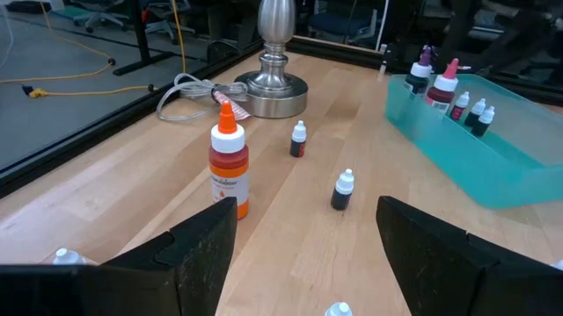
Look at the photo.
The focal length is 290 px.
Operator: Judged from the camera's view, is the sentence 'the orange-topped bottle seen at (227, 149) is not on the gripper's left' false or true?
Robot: false
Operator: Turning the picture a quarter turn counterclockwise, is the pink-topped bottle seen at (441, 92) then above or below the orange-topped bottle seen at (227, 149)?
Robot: above
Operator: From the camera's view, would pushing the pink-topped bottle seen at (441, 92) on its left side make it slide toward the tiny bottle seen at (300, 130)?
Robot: no
